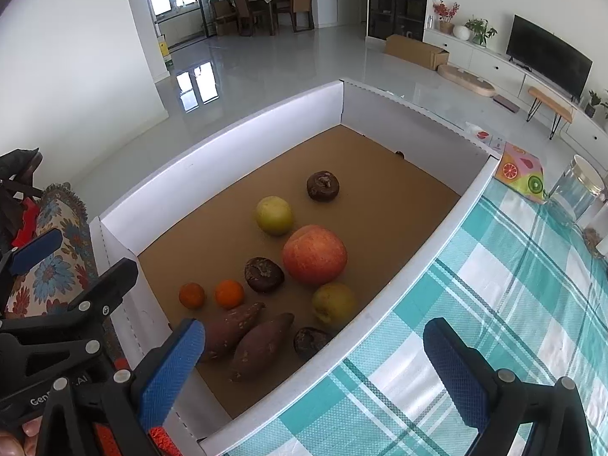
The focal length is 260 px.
Euclidean distance the small yellow-green pear seen at column 334, row 303 to the green checked cloth seen at column 519, row 292 (inches): 11.0
Euclidean distance the round green fruit seen at column 274, row 215 to the big white box seen at column 448, row 225 (inches): 7.8
the round green fruit grasp width (inches): 2.0
the round green fruit or the apple farther away: round green fruit
